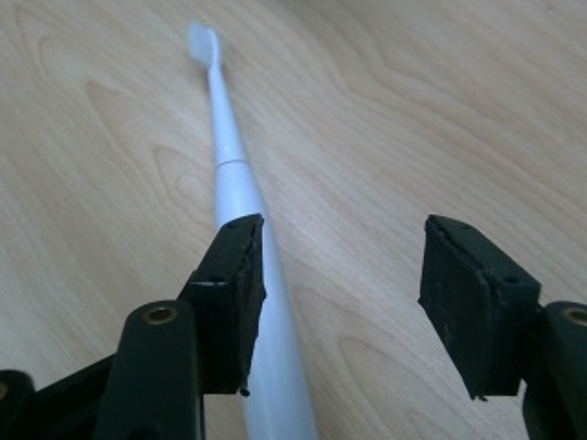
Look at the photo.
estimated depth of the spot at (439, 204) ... 7.2in.
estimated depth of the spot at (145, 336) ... 2.5in.
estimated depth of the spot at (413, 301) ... 6.7in.
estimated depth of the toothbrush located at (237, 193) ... 6.8in.
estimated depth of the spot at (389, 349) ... 6.5in.
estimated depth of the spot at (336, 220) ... 7.2in.
